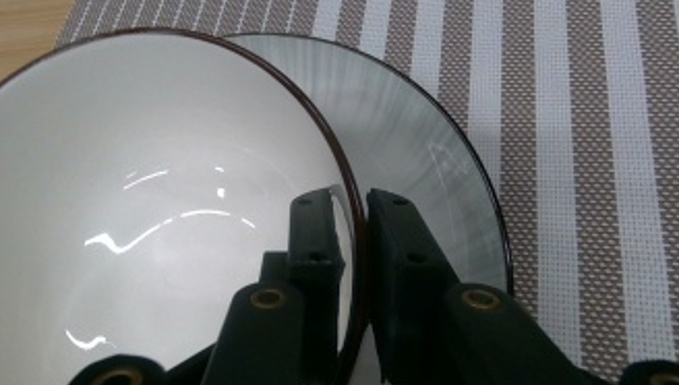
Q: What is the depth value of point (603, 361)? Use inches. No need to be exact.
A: Close to 5 in.
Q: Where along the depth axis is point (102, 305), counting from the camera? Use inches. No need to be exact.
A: 5 in.
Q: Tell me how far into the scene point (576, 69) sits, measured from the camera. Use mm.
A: 170 mm, roughly.
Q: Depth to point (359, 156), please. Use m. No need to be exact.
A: I'd estimate 0.16 m.
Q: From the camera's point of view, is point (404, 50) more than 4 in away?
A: yep
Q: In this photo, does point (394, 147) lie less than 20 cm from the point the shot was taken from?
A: yep
